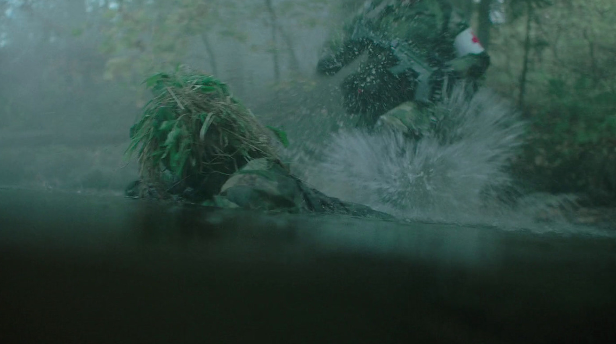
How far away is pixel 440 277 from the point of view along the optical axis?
3364 mm

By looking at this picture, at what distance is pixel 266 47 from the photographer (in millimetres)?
10839

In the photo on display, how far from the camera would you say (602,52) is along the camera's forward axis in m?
9.56

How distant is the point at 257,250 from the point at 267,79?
710cm

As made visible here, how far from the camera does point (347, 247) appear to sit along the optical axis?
4.21 m

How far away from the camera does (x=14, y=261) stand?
3.10 m

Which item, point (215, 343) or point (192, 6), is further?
point (192, 6)

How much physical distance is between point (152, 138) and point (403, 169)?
2.61 m

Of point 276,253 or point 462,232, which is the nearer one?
point 276,253

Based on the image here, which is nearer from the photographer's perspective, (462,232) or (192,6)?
(462,232)

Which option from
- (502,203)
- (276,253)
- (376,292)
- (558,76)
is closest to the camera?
(376,292)

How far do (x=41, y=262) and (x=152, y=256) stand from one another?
54 centimetres

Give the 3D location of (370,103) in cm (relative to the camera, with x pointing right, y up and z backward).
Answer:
(78, 85, -857)

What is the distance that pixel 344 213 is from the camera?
6.62 meters

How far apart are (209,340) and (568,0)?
9.53 meters

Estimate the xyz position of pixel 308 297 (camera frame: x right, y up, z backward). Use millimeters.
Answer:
(2, -502, -2752)

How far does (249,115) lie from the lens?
733 cm

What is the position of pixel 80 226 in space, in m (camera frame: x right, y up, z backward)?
(-1.52, -0.36, -4.56)

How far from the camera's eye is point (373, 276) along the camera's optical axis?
3.27 m

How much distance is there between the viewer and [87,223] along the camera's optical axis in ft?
15.7

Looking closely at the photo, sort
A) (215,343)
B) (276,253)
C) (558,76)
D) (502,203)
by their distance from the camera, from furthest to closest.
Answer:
(558,76) > (502,203) > (276,253) > (215,343)

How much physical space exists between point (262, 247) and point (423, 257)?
94cm

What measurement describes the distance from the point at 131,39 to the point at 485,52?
5.29 m
